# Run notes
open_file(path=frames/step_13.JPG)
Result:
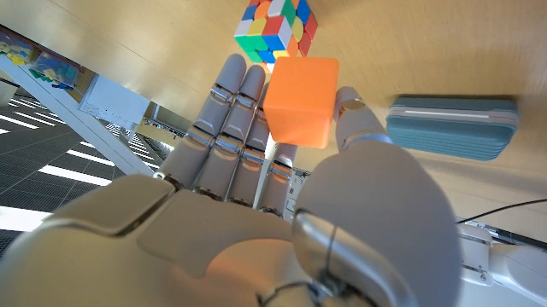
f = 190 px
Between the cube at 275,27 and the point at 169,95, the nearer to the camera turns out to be the cube at 275,27.
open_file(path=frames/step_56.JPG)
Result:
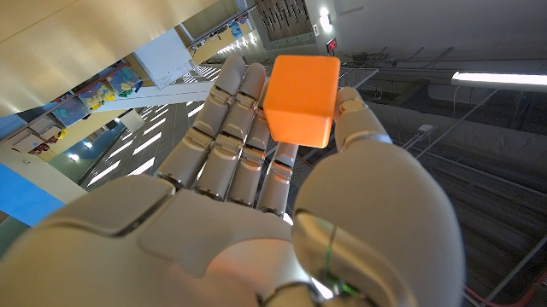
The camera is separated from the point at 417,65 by 384cm.
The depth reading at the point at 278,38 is 765cm.
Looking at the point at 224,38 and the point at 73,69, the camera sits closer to the point at 73,69.
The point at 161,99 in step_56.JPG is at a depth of 445cm.
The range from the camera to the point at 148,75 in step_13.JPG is 67cm.
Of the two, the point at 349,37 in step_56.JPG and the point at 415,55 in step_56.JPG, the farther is the point at 349,37 in step_56.JPG.
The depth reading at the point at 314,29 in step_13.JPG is 21cm.
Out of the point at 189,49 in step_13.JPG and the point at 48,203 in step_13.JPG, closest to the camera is the point at 189,49 in step_13.JPG.
